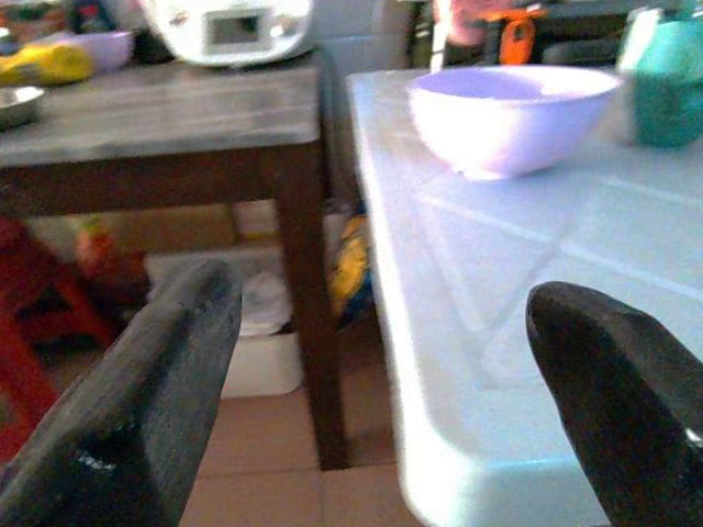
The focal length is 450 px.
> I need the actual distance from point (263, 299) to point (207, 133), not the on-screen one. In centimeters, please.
about 51.7 cm
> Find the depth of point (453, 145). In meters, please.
about 0.313 m
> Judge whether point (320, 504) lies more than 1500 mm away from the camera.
no
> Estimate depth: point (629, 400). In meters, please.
about 0.067 m
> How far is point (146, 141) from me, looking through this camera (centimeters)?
about 48.5 cm
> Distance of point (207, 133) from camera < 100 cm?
yes
